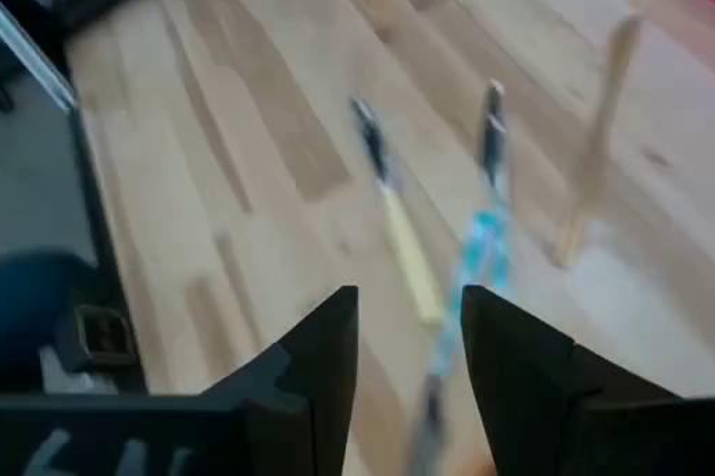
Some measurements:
A tray lid slides in from the camera's right side. Which is hidden first: the stick located at (594, 132) or the knife located at (404, 247)?
The stick
Which way do you tap the knife located at (404, 247), right or left in this view, to open the gap between it and the stick located at (594, 132)?
Left
